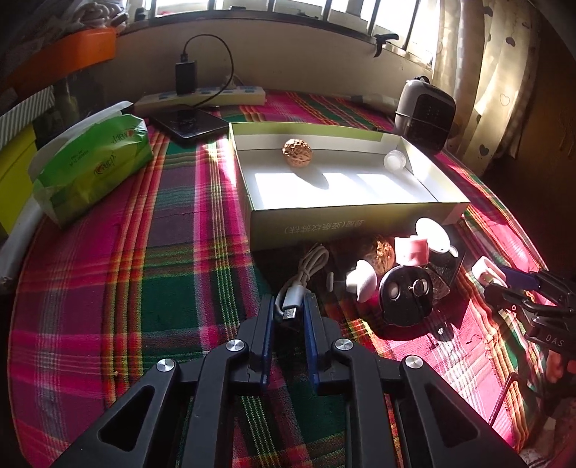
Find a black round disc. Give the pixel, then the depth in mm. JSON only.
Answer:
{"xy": [406, 296], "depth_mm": 127}

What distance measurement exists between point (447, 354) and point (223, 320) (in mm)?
155

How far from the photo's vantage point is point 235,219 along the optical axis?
0.566ft

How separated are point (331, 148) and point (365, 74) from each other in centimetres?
44.7

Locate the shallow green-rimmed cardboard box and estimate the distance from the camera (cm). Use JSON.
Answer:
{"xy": [347, 228], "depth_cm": 16.0}

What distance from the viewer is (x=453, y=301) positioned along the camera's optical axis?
0.15m

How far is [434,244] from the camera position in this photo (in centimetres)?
14.4

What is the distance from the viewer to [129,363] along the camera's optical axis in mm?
89

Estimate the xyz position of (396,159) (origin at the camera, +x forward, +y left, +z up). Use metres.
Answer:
(0.254, -0.136, 0.094)

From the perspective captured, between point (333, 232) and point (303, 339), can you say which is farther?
point (333, 232)

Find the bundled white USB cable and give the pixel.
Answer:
(292,301)

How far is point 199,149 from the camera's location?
23.9cm

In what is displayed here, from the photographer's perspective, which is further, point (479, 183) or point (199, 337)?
point (479, 183)

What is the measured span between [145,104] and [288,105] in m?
0.28

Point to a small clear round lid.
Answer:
(393, 161)

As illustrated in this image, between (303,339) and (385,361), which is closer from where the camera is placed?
(385,361)

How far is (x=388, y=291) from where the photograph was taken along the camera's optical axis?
127 mm

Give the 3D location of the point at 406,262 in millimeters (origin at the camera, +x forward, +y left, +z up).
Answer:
(130, -75, -17)

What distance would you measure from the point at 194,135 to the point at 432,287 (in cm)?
29.0

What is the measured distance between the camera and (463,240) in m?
0.21

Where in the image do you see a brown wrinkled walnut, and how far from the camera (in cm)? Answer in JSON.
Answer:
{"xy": [297, 151], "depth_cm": 21.6}

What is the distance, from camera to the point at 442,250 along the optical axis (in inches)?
5.58
